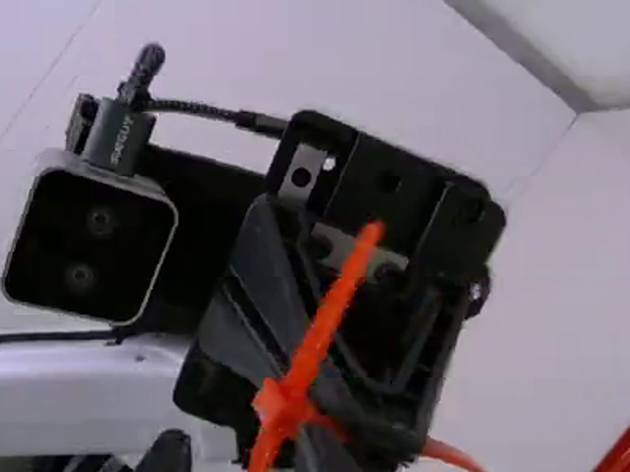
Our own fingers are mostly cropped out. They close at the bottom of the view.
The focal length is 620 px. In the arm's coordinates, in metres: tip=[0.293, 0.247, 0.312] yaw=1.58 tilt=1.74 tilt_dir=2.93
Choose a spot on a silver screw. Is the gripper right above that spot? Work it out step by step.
Silver screw: at (329, 164)
Spot straight below the gripper: below the picture
Error right in the picture ≈ 0.046 m
Error up in the picture ≈ 0.105 m
Picture right, in the arm's axes = (cos(yaw), sin(yaw)) = (cos(1.58), sin(1.58)) = (-0.009, 1.000)
Picture up, in the arm's axes = (-sin(yaw), cos(yaw)) = (-1.000, -0.009)
Move = error right · picture right + error up · picture up = 0.046 · (-0.009, 1.000) + 0.105 · (-1.000, -0.009) = (-0.105, 0.045) m
Target = tip + move = (0.293, 0.247) + (-0.105, 0.045) = (0.188, 0.292) m
Length of the move = √((-0.105)² + 0.045²) = 0.114 m
Lined up (within 0.02 m)? 0.114 ≥ 0.02, so no
